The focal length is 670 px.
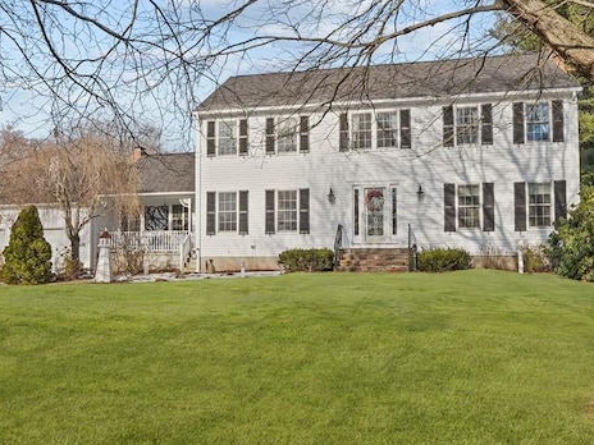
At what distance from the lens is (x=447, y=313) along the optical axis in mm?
10573

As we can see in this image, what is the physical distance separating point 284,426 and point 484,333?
173 inches

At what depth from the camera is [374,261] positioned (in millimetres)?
21561

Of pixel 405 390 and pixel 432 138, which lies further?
pixel 432 138

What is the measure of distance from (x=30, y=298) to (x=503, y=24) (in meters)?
10.1

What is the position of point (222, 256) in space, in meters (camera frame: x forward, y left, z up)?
(23.58, 2.65, -1.20)

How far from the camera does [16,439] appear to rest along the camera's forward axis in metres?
5.03

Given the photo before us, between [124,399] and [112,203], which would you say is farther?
[112,203]

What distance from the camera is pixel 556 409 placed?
5852 mm

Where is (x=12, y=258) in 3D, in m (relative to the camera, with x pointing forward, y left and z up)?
(18.83, 8.15, -1.04)

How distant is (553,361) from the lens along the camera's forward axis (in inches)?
296

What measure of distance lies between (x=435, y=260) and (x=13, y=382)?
612 inches

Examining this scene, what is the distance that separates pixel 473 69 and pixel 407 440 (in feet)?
57.7

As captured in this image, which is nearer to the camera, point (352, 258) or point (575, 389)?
point (575, 389)

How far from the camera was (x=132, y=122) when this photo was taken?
492 centimetres

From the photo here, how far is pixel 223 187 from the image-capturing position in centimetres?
2366

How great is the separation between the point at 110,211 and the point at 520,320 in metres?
18.2

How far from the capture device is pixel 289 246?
908 inches

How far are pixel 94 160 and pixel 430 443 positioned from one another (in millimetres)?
18459

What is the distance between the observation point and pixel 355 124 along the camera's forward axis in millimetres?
22470

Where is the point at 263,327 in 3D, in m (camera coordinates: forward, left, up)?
(9.19, 0.47, -1.45)
